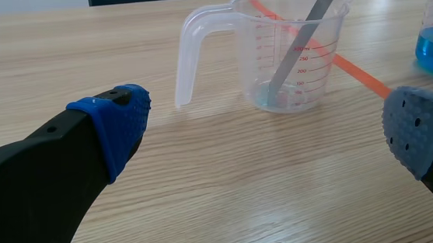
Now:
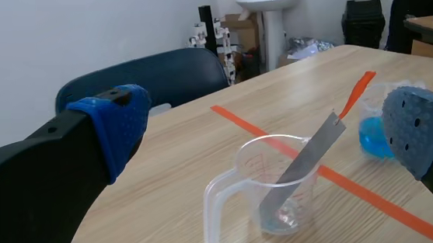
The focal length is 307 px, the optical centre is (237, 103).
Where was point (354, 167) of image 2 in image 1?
[396, 76]
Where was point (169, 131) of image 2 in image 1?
[191, 11]
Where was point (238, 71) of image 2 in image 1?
hidden
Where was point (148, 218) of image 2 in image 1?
[130, 69]
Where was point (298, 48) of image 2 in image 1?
hidden
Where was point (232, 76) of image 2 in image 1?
hidden
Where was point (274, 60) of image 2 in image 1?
hidden
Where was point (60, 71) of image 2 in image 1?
out of view
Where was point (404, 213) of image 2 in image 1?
out of view
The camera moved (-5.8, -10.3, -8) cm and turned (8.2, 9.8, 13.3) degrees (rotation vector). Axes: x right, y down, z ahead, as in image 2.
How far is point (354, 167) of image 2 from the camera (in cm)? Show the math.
In image 1: (396, 76)
Lens distortion: small
With the camera's turn undone = (396, 76) rotated by (-8.2, -9.8, -13.3) degrees = (329, 93)
Disparity in y = 93 - 167 = -74 px
Pixels from centre = 93 - 103 = -10 px
Depth = (focal length * move down - pixels from centre * move ahead) / disparity = (307 * (-10.3) - (-10) * (-8)) / (-74) = (-3162.1 - 80) / (-74) = -3242.1 / (-74) = 43.8 cm
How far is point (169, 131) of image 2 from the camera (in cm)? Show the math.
In image 1: (191, 11)
Lens distortion: small
With the camera's turn undone = (191, 11) rotated by (-8.2, -9.8, -13.3) degrees = (122, 73)
Disparity in y = 73 - 131 = -58 px
Pixels from centre = 73 - 103 = -30 px
Depth = (focal length * move down - pixels from centre * move ahead) / disparity = (307 * (-10.3) - (-30) * (-8)) / (-58) = (-3162.1 - 240) / (-58) = -3402.1 / (-58) = 58.7 cm
